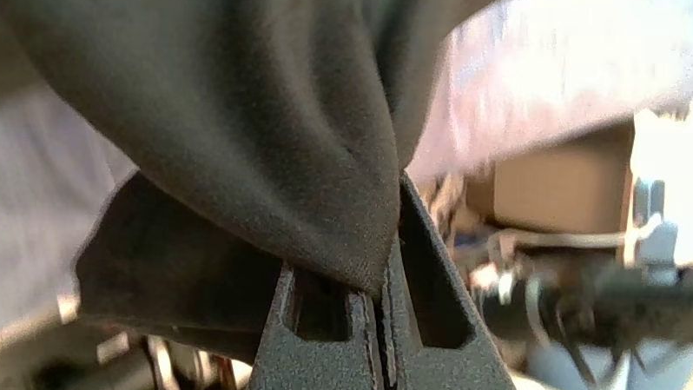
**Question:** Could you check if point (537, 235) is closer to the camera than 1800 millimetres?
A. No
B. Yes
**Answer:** B

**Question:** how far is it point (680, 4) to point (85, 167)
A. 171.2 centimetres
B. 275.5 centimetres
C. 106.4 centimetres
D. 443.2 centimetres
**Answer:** C

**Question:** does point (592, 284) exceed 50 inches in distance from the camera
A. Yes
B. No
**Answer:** B

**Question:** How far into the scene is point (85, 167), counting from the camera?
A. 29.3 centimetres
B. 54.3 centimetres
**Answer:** A

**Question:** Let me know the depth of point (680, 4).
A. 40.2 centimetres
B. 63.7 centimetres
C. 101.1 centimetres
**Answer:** C

